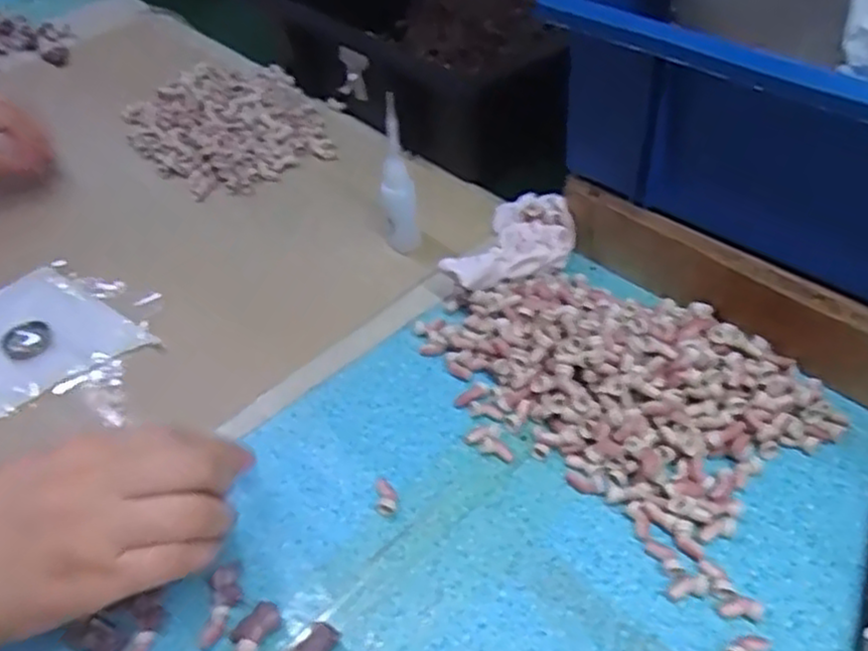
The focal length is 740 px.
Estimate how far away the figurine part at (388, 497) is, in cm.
38.1
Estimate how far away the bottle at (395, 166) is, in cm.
49.4
